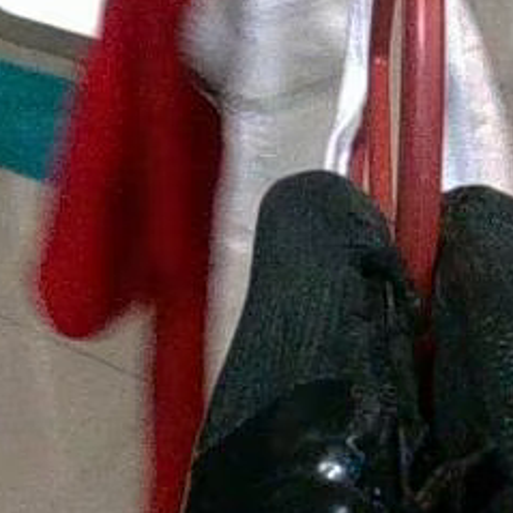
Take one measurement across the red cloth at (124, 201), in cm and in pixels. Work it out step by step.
Real size ≈ 9.4 cm
Endpoints: (55, 197), (211, 207)
Size in the image = √((211 − 55)² + (207 − 197)²) = 156 px
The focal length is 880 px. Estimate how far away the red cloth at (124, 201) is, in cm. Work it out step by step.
Depth = focal length × real size ÷ size in the image = 880 × 9.4 ÷ 156 = 53.0 cm
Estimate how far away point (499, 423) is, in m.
0.061
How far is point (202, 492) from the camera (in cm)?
6.2
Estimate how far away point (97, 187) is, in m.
0.511
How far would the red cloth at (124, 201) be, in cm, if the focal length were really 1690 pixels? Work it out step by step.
Depth = focal length × real size ÷ size in the image = 1690 × 9.4 ÷ 156 = 101.8 cm
